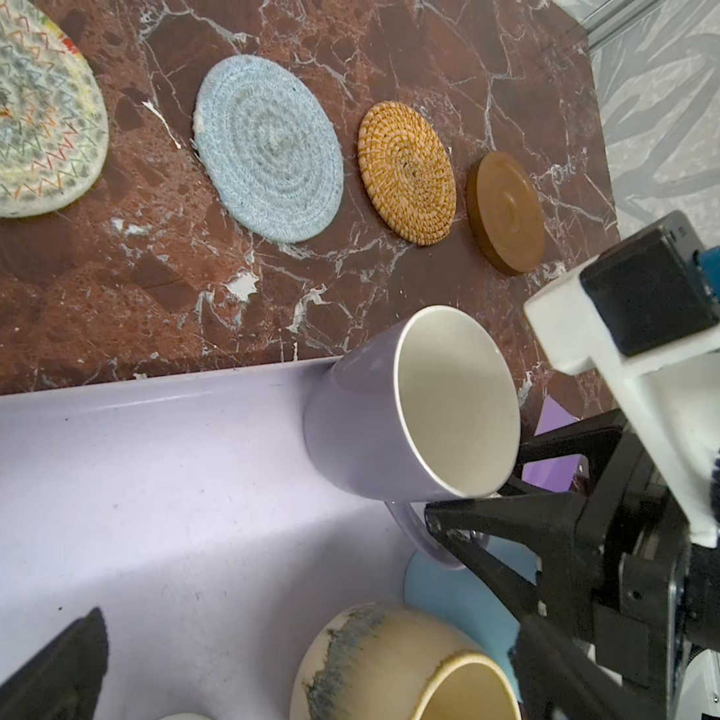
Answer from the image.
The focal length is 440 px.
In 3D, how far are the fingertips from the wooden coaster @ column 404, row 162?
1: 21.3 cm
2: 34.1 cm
2
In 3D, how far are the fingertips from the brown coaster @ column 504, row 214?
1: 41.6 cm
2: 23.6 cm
1
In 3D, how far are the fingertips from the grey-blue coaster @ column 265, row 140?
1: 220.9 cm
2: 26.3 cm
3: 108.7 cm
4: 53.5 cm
2
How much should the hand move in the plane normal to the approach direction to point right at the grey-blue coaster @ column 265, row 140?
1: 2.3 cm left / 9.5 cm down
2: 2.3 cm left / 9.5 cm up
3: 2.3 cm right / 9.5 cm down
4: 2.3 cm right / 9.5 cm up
2
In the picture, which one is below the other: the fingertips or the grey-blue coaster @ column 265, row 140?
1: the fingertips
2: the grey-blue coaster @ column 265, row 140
1
